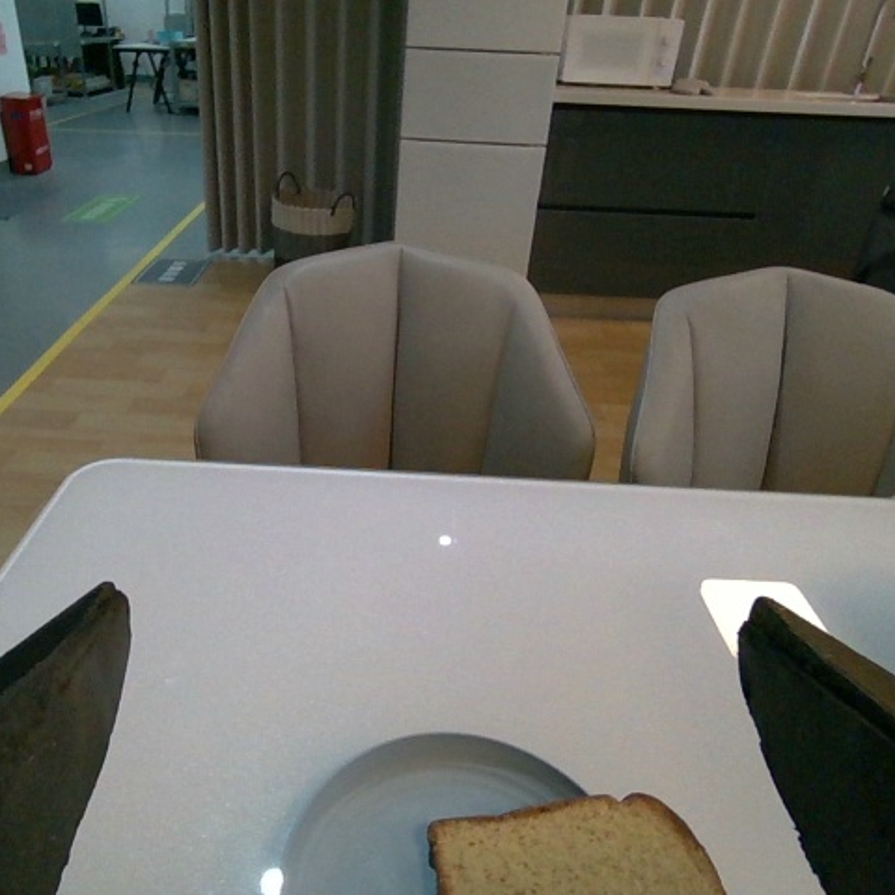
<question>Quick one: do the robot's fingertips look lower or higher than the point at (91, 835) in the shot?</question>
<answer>higher</answer>
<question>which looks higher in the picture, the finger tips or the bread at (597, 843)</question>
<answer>the finger tips</answer>
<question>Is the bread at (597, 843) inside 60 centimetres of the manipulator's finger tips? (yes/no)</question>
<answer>yes</answer>
